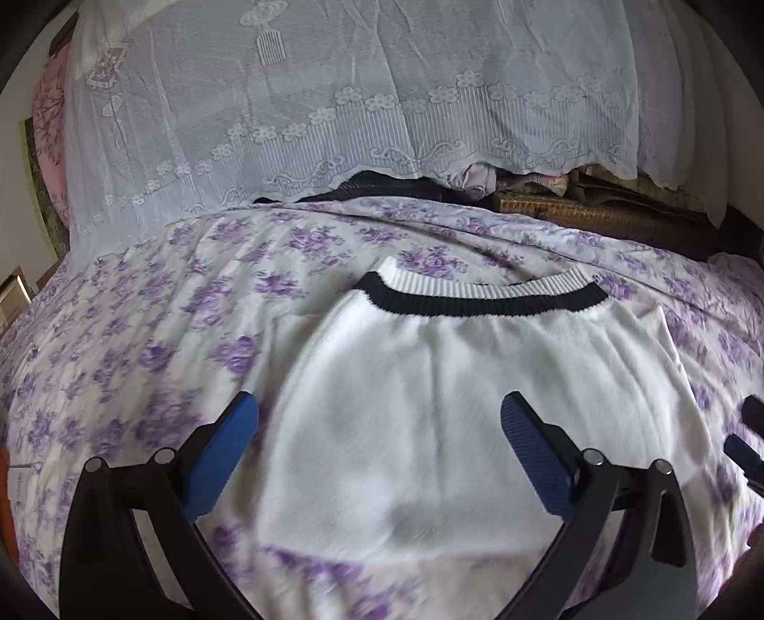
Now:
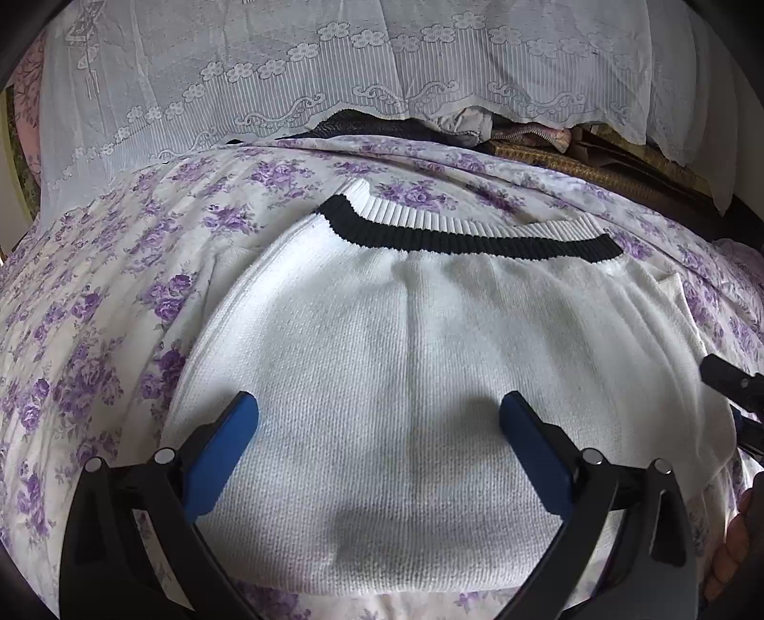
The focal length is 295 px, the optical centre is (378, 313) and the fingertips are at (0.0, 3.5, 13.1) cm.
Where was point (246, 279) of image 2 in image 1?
[310, 346]
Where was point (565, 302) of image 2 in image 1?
[549, 350]
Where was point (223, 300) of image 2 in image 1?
[294, 363]
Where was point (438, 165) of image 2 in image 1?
[450, 230]
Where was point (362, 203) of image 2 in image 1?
[391, 276]
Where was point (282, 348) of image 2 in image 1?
[344, 397]
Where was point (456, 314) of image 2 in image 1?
[466, 365]
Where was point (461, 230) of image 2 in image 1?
[470, 295]
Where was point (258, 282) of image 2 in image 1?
[319, 348]
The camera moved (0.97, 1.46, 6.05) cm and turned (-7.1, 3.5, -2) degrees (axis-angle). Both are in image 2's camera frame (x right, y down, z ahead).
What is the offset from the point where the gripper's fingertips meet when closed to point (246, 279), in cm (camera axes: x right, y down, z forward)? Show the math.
Match in image 1: (310, 346)
Lens distortion: too large to triangulate
Depth by eye ~ 14.9 cm
Right of the camera ~ -7.2 cm
Down from the camera ~ -1.9 cm
From the fingertips = (right, down, depth) - fingertips = (-7.2, -1.9, 14.9) - (0.0, 3.5, 13.1) = (-7.2, -5.4, 1.8) cm
Between the fingers? no
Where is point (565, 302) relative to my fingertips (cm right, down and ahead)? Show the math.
Match in image 1: (549, 350)
Lens distortion: large, but it mostly cancels out here
Without the rotation = (549, 350) rotated by (7.1, -3.5, 2) degrees = (524, 318)
Disparity in x = 524 - 565 = -41 px
Pixels from centre = 524 - 378 = 146 px
Depth = (focal length * move right - pixels from centre * move ahead) / disparity = (295 * 0.97 - 146 * 6.05) / (-41) = (286.15 - 883.3) / (-41) = -597.15 / (-41) = 14.6 cm
Right of the camera ~ 10.9 cm
Down from the camera ~ -0.7 cm
From the fingertips = (right, down, depth) - fingertips = (10.9, -0.7, 14.6) - (0.0, 3.5, 13.1) = (10.9, -4.2, 1.5) cm
Between the fingers? no
